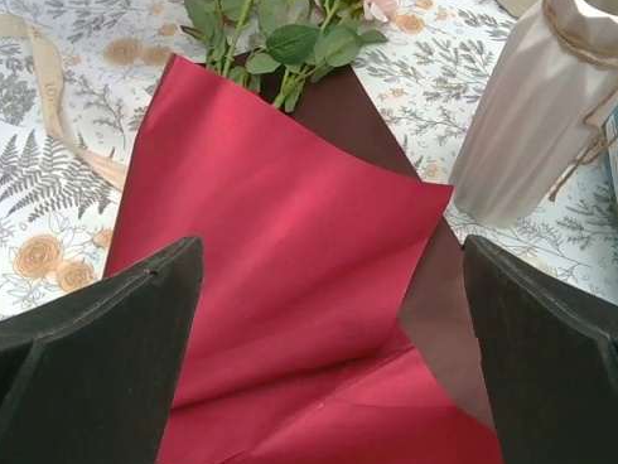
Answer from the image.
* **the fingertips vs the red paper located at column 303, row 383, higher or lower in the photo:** higher
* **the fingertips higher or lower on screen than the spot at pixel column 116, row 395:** higher
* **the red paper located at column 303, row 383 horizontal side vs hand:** left
